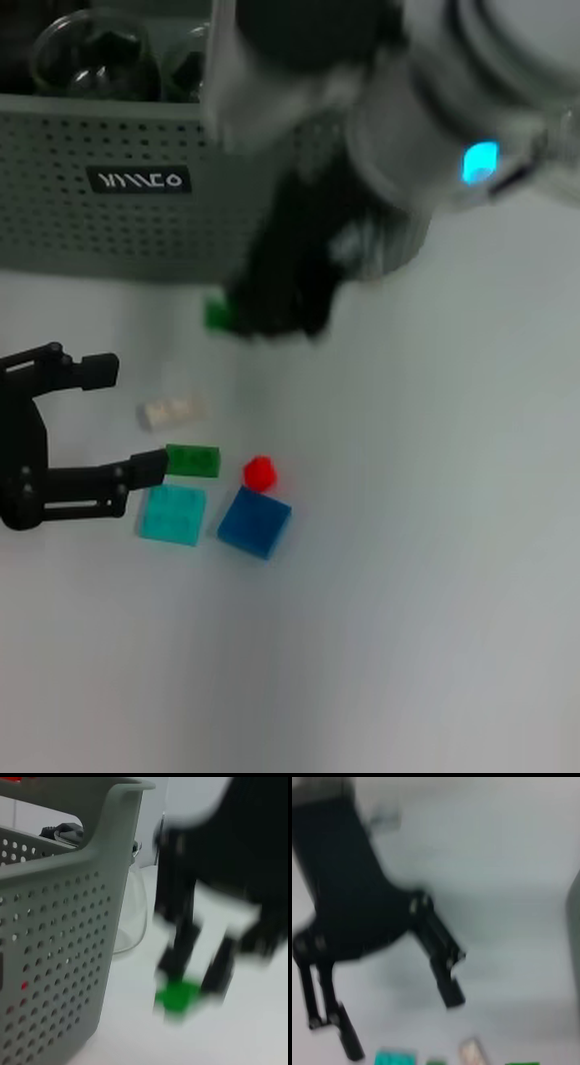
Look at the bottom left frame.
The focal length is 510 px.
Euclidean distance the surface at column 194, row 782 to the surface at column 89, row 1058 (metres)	0.620
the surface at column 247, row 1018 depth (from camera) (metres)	0.455
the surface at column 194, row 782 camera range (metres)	0.869
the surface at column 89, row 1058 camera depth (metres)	0.364
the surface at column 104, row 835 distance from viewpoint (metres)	0.288
